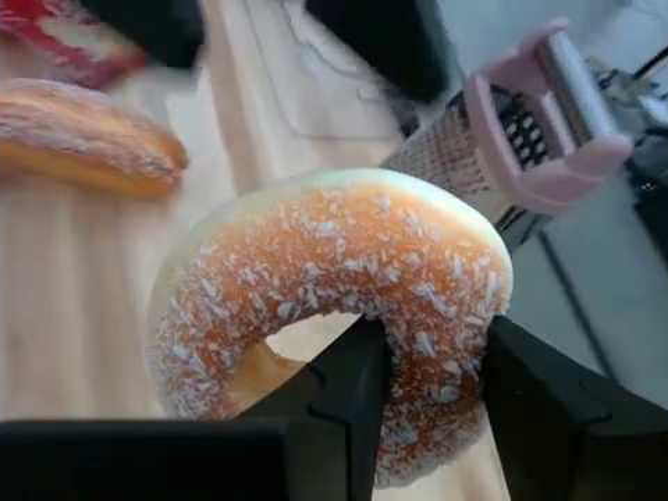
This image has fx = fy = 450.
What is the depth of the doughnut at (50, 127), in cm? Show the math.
Physical span ≈ 6.9 cm
Edge pixels: (65, 180), (88, 89)
Span in pixels = √((88 − 65)² + (180 − 89)²) = 94 px
Distance from the camera = focal length × physical span ÷ span in pixels = 450 × 6.9 ÷ 94 = 33.0 cm
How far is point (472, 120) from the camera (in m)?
0.315
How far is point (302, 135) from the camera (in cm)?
49.2
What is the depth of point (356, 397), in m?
0.066
